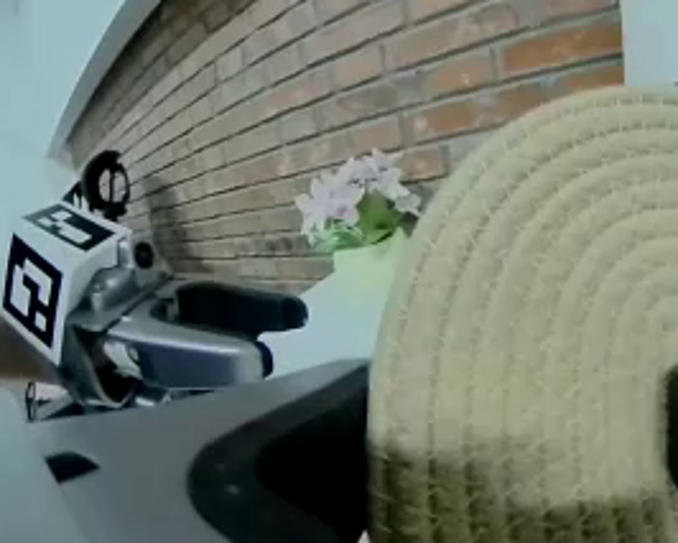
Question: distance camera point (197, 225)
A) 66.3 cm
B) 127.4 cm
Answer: B

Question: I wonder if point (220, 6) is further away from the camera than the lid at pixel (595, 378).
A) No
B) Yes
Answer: B

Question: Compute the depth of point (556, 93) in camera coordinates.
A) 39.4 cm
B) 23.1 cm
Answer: A

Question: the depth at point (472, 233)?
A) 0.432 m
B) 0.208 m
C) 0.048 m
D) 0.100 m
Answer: D

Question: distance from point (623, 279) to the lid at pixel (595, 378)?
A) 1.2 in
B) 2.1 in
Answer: A

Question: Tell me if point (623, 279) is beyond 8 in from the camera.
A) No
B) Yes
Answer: A

